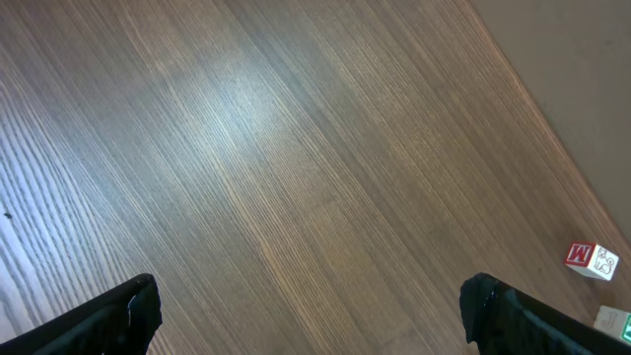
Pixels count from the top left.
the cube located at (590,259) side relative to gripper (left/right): right
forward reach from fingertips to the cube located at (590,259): 8.0 inches
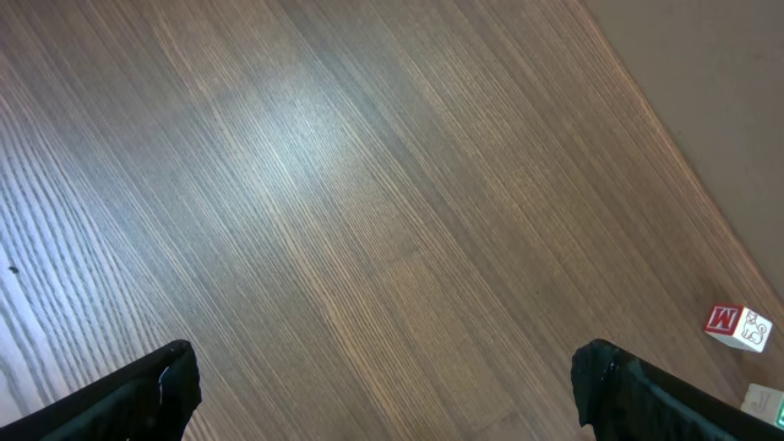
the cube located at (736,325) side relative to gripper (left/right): right
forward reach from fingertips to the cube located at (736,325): 8.0 inches
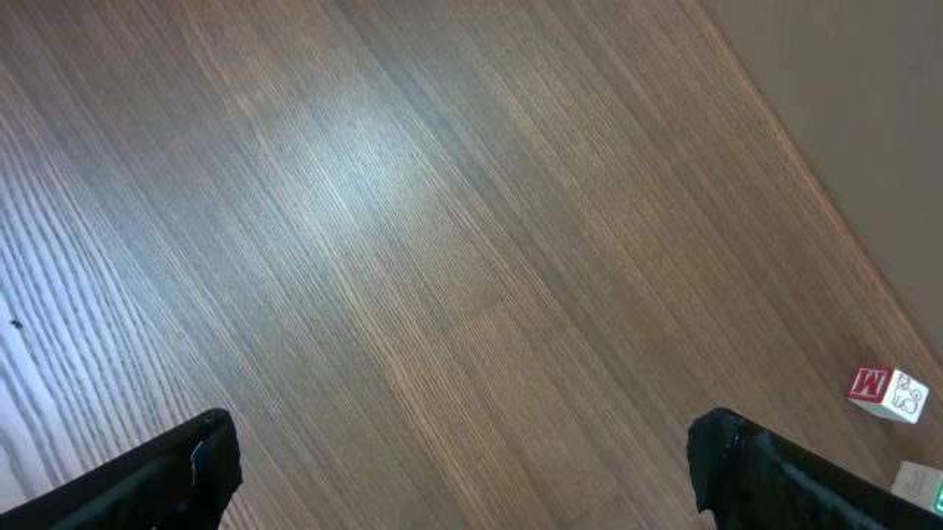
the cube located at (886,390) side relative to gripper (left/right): right
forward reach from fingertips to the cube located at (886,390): 8.0 inches
